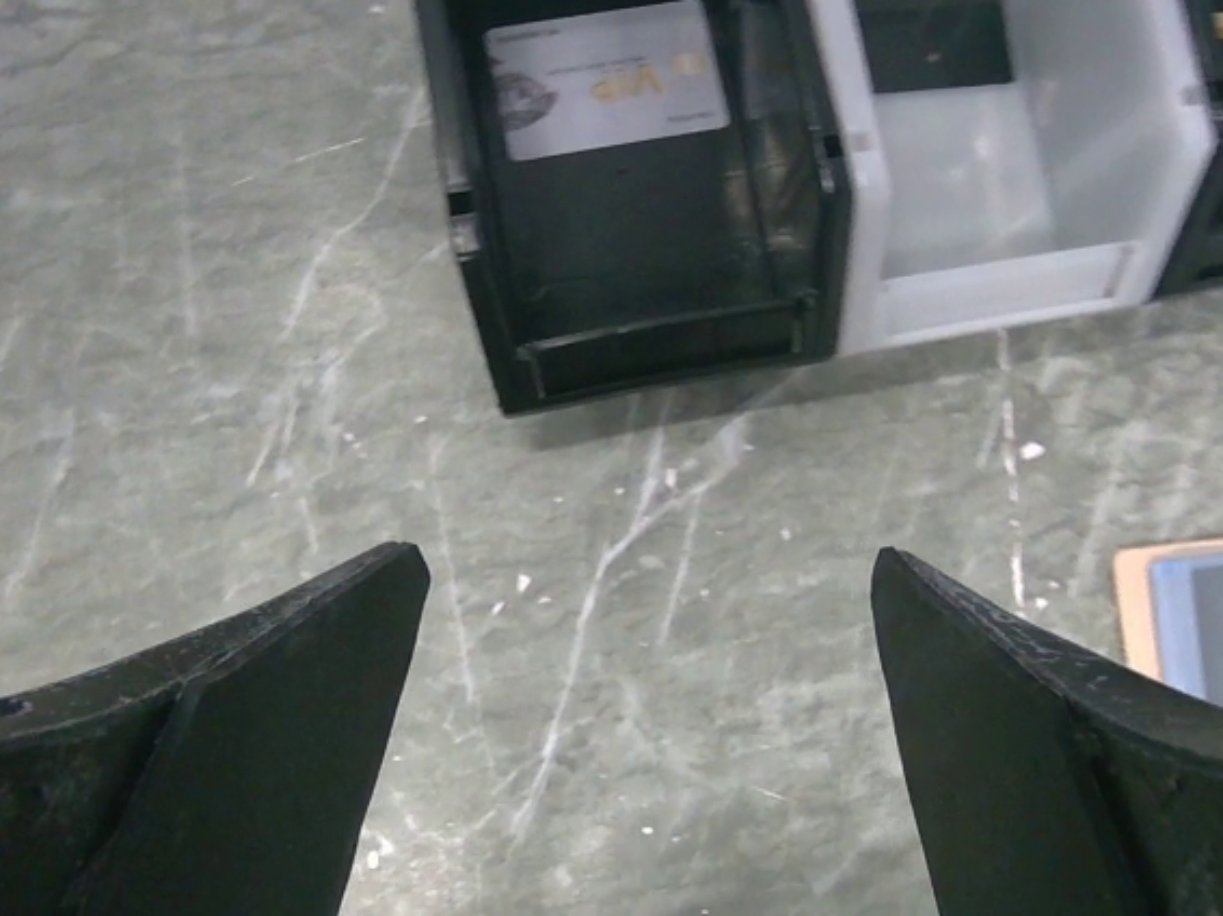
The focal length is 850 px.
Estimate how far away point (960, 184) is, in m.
0.340
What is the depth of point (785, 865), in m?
0.315
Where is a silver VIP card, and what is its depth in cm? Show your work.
Position in the image: (610, 78)
Endpoints: (499, 96), (717, 61)
Size in pixels = sqrt((717 - 499)^2 + (96 - 61)^2) = 221 px
Physical size: about 8.6 cm
Depth = focal length * physical size / size in pixels = 850 * 8.6 / 221 = 33.1 cm
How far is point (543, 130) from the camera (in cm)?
32.5
